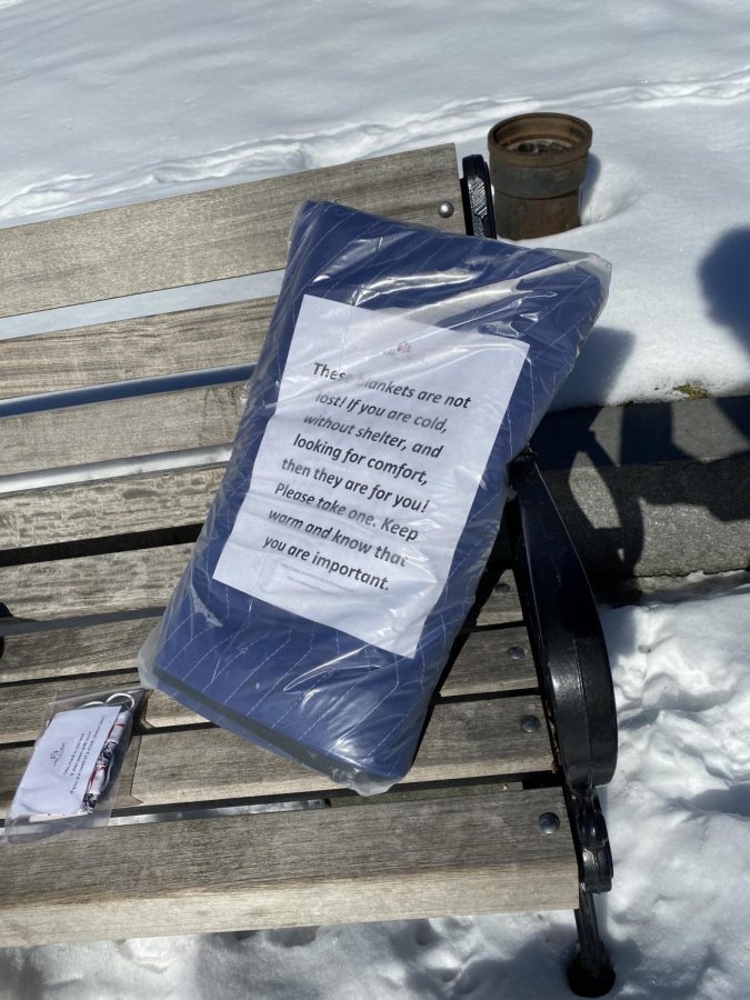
The 3D distance between the bench armrest at pixel <563, 629> and the clear plastic bag at pixel <366, 487> comes to 0.22 m.
The distance from the camera to the rusty can comes out to 2.08 m.
The bench armrest sits 1.10 m from the camera.
The segment joining the surface at <547, 96> and the printed white note at pixel <368, 469> has a length of 1.63 m.
